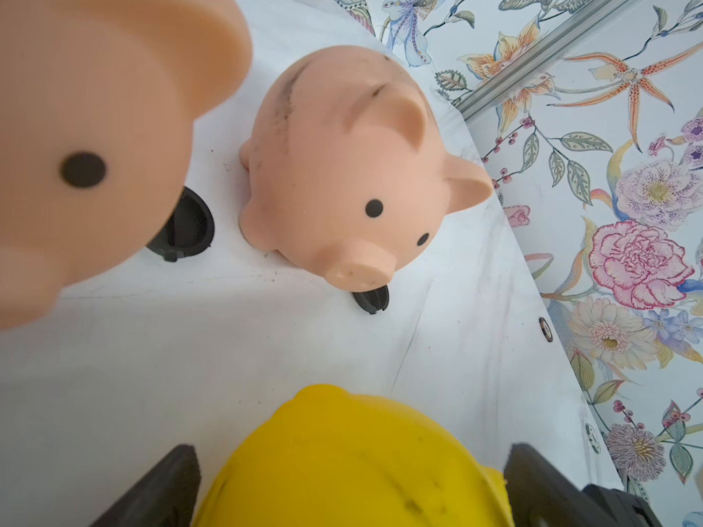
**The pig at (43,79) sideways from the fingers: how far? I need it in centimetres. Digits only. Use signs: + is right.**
-4.9

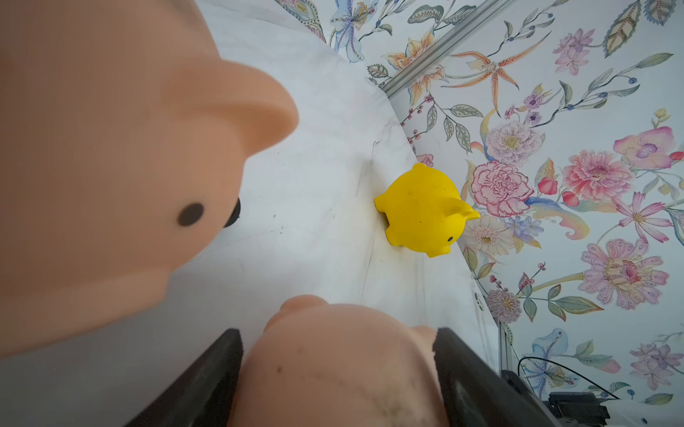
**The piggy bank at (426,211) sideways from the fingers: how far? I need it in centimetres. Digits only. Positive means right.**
10.8

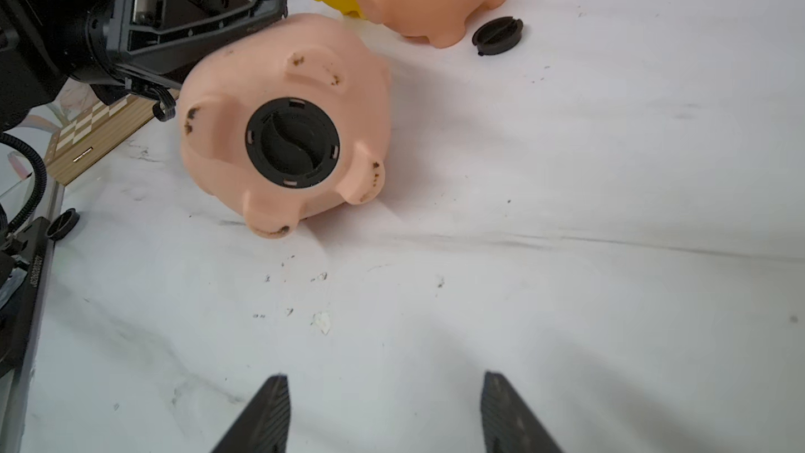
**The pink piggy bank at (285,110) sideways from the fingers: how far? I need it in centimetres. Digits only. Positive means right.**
-4.5

